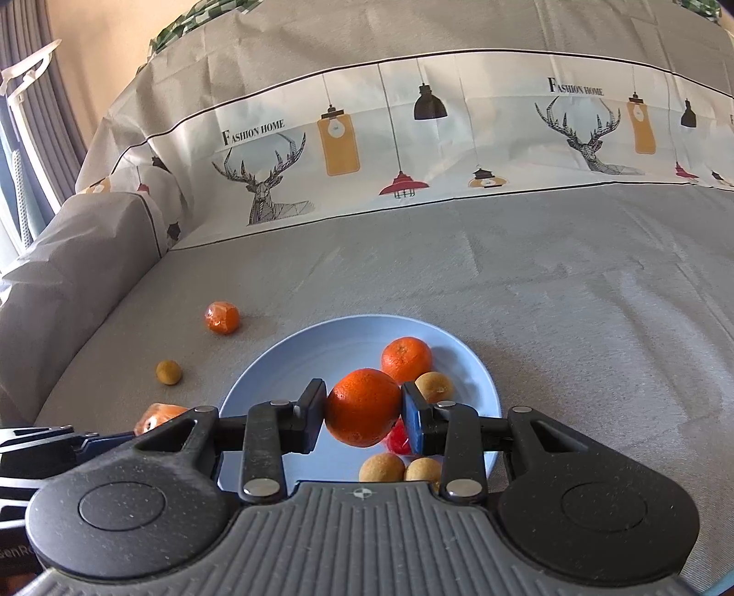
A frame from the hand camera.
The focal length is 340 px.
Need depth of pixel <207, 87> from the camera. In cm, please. about 50.8 cm
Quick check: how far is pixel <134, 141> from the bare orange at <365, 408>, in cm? about 75.9 cm
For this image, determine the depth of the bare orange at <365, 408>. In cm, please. about 12.4 cm
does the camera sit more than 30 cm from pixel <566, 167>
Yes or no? yes
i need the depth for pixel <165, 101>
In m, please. about 0.518 m
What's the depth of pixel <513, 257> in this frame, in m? about 0.347 m
